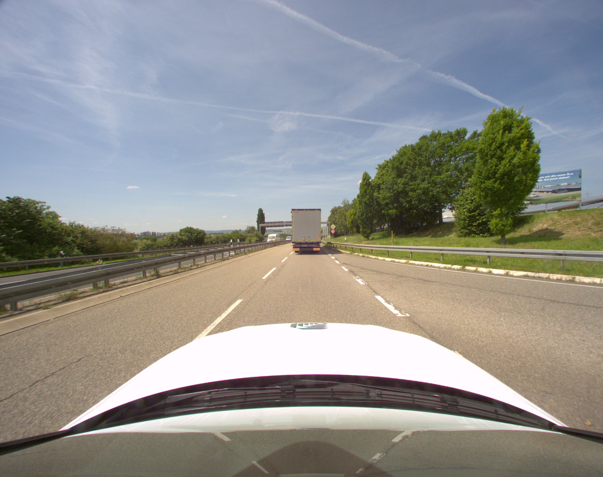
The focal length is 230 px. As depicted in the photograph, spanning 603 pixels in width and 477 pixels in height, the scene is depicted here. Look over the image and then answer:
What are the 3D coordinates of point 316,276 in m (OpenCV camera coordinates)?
(0.43, 1.52, 8.87)

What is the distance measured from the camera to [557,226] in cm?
1430

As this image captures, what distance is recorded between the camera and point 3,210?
1608 centimetres

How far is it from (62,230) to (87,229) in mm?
2525

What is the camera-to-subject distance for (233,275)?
9.29 meters

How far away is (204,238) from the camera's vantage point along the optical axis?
6257 cm

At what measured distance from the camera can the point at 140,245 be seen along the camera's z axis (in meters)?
44.2

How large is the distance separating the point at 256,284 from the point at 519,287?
7.70m

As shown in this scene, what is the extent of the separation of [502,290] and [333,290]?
445 centimetres

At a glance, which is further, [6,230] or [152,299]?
[6,230]

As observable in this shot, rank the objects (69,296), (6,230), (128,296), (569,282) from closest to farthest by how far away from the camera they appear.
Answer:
(69,296) → (128,296) → (569,282) → (6,230)

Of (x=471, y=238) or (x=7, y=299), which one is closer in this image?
(x=7, y=299)

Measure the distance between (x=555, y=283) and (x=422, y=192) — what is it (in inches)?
742

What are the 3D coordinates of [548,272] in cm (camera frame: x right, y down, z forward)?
(799, 115, 741)

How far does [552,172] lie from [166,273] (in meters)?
34.1

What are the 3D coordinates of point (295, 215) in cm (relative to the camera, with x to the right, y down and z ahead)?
(-85, -182, 1916)

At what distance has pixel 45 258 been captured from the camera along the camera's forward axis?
55.0 feet

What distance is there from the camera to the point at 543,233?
14579 mm

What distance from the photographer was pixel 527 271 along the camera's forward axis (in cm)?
780

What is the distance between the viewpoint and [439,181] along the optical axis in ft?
76.9

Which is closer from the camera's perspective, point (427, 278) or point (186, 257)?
point (427, 278)

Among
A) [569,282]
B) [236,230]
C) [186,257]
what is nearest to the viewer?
[569,282]

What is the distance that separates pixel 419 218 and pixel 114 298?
3118 cm
